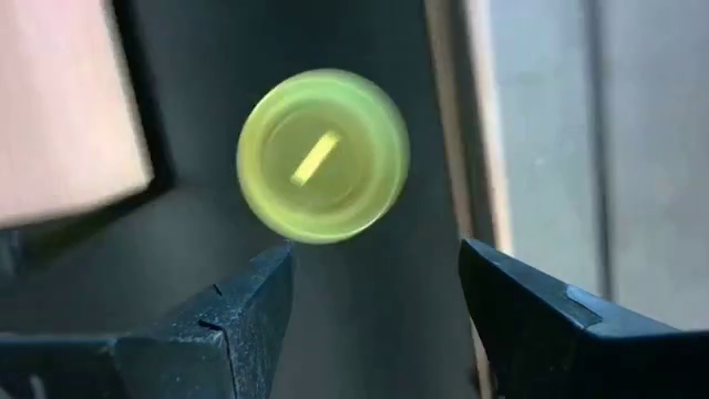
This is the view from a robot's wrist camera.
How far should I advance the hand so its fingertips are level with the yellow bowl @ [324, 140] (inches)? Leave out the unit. 7.7
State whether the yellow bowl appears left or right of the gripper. left
